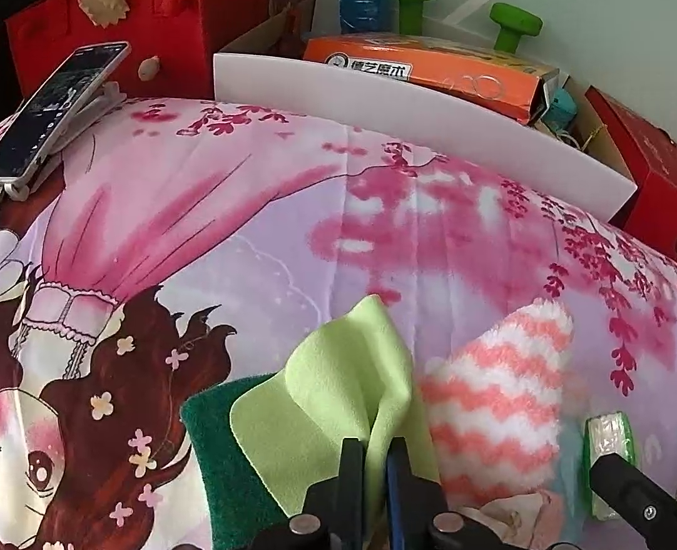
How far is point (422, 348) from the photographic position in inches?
7.33

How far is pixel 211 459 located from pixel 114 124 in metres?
0.30

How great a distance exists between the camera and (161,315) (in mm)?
177

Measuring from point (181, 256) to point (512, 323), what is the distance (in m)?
0.17

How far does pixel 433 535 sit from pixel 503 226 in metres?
0.23

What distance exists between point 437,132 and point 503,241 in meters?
0.12

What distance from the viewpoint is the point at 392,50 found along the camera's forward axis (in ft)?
1.05

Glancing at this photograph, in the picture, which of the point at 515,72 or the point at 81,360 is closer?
the point at 81,360

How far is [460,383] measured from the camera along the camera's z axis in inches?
5.16

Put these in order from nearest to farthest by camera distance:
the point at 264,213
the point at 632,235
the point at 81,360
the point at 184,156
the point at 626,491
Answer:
the point at 626,491 → the point at 81,360 → the point at 264,213 → the point at 184,156 → the point at 632,235

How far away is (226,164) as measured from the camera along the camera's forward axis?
0.25 meters

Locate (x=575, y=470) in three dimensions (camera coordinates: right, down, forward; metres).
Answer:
(0.099, 0.077, 0.123)

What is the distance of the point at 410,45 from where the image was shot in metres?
0.32

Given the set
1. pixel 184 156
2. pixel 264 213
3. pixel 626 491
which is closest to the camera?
pixel 626 491

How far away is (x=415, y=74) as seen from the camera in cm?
30.9

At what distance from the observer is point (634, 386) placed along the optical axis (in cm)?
19.3

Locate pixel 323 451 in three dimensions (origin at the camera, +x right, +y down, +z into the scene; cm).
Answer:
(-0.6, 5.7, 11.5)

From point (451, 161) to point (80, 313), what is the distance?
28.0 cm

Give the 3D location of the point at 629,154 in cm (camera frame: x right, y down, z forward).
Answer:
(34.2, -16.8, 35.6)

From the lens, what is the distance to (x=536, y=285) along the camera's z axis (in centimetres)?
22.6

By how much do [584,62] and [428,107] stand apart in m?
0.40

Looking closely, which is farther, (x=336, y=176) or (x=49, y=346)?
(x=336, y=176)

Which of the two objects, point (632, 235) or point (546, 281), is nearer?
point (546, 281)
